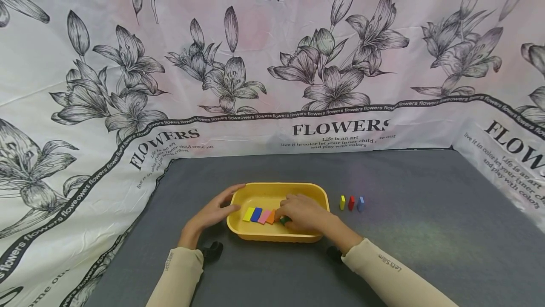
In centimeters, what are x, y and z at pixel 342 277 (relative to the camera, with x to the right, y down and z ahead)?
(15.8, 29.0, 43.9)

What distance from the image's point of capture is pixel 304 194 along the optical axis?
1.755ft

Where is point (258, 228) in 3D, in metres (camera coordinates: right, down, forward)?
(-0.026, 0.212, 0.533)

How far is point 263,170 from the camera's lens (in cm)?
72.0

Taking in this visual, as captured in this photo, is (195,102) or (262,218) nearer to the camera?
(262,218)

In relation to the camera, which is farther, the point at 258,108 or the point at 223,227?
the point at 258,108

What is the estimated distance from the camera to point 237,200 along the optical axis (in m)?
0.574

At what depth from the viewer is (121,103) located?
0.542 m

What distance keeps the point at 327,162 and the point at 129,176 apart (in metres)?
0.598

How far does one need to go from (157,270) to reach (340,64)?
715mm

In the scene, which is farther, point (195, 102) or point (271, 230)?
point (195, 102)

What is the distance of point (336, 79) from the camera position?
1.804ft

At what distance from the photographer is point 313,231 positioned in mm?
438

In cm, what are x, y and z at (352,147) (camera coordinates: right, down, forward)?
(28.6, -2.4, 70.5)

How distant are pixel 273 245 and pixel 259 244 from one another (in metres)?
0.033

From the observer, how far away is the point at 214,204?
52.1 cm

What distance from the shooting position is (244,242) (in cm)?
51.1

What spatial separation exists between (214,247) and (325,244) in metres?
0.261

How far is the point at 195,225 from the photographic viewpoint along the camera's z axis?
46.7 cm

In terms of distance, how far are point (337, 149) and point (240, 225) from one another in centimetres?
42.3

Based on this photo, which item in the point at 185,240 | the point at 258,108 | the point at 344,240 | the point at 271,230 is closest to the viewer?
the point at 344,240

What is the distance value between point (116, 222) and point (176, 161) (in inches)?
13.23

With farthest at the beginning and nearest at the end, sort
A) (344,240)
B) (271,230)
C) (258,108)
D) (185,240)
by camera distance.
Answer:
(258,108)
(271,230)
(185,240)
(344,240)
